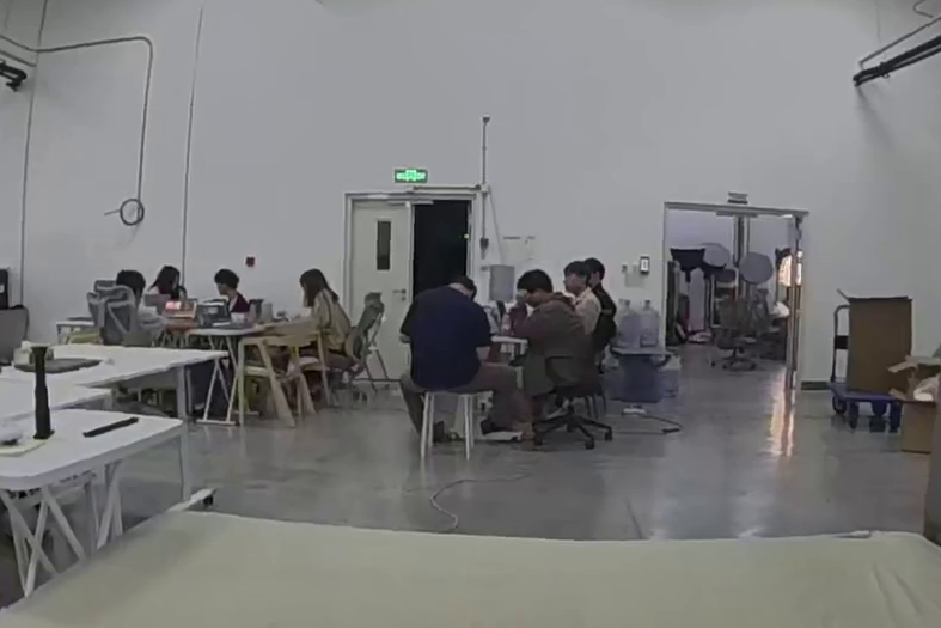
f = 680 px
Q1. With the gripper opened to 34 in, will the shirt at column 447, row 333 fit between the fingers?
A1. yes

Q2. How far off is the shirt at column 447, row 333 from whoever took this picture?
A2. It's roughly 4.049 m from the lens.

